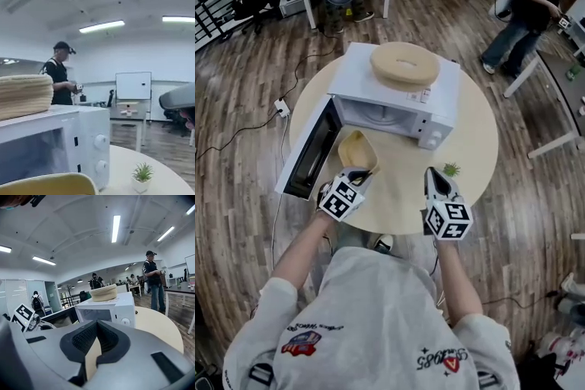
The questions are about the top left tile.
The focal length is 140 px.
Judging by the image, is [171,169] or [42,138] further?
[171,169]

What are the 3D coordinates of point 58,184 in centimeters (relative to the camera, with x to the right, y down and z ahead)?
(-4.3, 8.8, 12.0)

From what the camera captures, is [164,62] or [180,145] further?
[164,62]

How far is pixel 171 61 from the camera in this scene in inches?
177.89

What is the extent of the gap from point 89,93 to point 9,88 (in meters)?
5.492

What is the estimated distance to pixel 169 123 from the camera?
15.127 feet

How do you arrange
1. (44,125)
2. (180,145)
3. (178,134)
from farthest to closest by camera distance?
(178,134) > (180,145) > (44,125)

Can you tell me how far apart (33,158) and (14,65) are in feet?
17.183

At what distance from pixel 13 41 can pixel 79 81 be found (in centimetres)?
292.5

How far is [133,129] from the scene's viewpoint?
3.901 m

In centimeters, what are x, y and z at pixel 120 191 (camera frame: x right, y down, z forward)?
(7.3, 29.0, 35.5)

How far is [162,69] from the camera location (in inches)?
182.76

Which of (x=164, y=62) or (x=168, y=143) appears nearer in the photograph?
(x=168, y=143)

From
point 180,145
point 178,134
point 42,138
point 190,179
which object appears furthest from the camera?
point 178,134

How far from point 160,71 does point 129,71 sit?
1086 millimetres

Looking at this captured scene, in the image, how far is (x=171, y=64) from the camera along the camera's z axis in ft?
14.830

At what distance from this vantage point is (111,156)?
62.8cm

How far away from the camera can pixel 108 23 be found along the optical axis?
3.781m

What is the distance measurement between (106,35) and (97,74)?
1.480m

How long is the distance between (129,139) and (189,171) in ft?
5.334

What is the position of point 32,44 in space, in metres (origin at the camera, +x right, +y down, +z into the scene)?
(-1.879, -1.645, 4.072)

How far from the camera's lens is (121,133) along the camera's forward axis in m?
3.506

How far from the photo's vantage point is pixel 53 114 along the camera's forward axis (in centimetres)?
29.5
